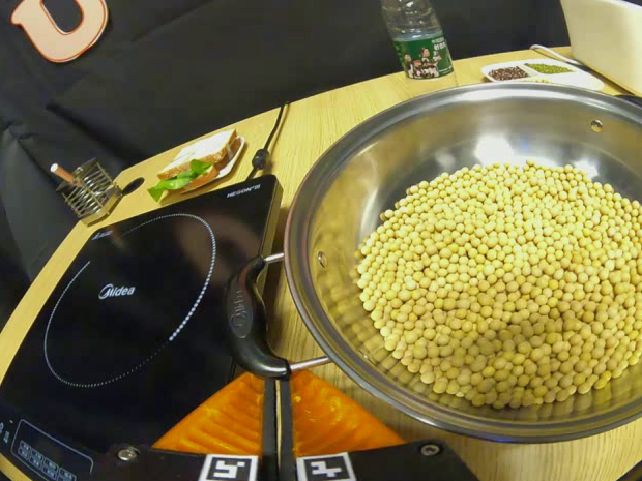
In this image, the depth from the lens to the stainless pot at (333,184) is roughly 0.211 meters.
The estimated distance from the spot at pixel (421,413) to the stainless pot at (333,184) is 0.156 meters.
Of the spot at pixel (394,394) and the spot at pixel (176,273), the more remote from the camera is the spot at pixel (176,273).
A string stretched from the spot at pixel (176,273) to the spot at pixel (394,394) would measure 0.185 meters.
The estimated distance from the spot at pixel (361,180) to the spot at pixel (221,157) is 0.235 meters.
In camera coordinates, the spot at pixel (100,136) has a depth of 0.710 meters.
